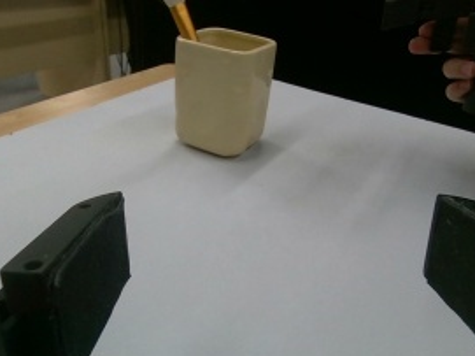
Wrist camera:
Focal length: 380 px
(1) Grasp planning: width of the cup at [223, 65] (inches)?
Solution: 3.7 in.
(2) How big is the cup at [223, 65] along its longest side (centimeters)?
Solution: 13.4 cm.
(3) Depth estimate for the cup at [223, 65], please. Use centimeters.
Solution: 34.8 cm.
